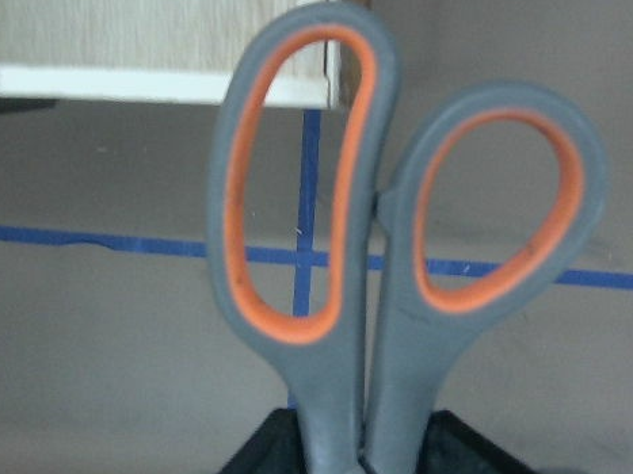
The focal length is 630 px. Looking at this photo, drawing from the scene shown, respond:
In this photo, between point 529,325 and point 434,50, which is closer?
point 434,50

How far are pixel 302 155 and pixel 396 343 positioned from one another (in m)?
0.241

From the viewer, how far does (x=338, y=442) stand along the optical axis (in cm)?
15.1

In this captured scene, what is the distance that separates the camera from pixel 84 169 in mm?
374

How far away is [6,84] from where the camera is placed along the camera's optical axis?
7.77 inches

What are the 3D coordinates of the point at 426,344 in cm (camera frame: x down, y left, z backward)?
(2.3, -2.4, -13.7)

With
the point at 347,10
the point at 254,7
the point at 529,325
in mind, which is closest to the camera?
the point at 347,10

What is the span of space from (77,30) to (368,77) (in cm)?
15.5

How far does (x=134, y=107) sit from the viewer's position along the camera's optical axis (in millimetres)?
364

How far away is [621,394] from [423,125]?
33.4 cm

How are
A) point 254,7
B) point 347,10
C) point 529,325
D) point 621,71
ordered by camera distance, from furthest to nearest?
point 529,325 > point 621,71 > point 254,7 > point 347,10

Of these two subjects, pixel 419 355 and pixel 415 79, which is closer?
pixel 419 355

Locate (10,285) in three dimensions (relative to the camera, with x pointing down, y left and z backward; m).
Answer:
(0.030, 0.192, -0.394)

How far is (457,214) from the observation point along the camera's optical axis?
373 millimetres

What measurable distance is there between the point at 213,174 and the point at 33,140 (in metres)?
0.275

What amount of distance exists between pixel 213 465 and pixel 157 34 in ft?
0.955

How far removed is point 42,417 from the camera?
1.365ft

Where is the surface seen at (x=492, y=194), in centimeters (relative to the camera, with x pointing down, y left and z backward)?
(-2.5, -10.3, -36.9)

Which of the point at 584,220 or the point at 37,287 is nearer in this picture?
the point at 584,220

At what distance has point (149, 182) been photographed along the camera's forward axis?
1.229 ft

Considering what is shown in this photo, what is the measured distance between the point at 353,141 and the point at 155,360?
1.007ft

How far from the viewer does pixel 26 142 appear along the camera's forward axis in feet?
1.218

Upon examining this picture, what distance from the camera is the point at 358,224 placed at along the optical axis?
13.7cm
